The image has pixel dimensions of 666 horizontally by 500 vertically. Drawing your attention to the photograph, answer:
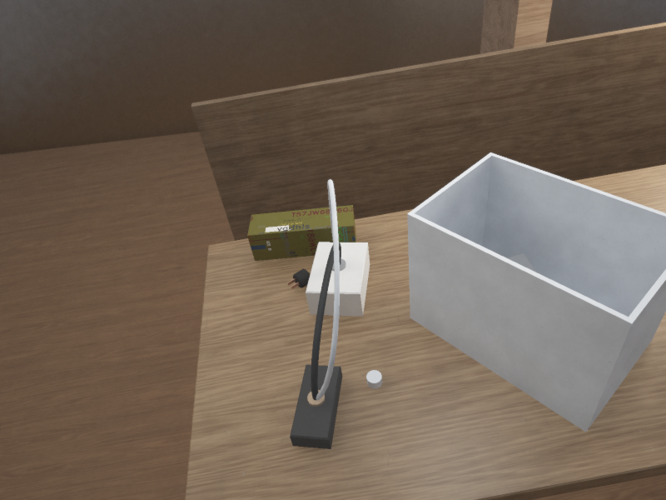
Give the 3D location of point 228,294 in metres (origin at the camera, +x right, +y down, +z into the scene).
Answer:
(-0.195, 0.083, 0.929)

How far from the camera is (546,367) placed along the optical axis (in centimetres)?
64.5

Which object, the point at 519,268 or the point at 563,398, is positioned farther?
the point at 563,398

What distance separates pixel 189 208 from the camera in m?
2.830

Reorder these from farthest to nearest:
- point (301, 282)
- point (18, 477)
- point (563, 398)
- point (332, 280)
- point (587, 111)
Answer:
point (18, 477) → point (587, 111) → point (301, 282) → point (332, 280) → point (563, 398)

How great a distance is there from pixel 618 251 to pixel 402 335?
0.339 meters

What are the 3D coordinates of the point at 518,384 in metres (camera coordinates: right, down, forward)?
(0.265, 0.192, 0.710)

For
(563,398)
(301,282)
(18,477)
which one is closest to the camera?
(563,398)

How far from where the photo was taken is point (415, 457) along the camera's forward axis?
657 millimetres

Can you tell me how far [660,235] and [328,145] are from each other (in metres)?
0.814

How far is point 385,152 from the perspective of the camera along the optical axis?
1318 millimetres

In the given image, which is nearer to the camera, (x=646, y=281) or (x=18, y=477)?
(x=646, y=281)

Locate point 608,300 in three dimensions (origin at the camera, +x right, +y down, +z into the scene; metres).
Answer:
(0.420, 0.077, 0.758)

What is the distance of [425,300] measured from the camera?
77.2 centimetres

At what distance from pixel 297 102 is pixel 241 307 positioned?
0.554 m

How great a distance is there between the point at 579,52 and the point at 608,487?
1.228 metres

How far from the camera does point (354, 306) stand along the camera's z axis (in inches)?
32.82

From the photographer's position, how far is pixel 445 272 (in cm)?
69.7

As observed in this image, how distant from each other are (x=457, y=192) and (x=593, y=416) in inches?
13.89

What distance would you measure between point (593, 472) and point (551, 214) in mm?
356

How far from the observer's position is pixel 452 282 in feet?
2.291

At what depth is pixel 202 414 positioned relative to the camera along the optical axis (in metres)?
0.744
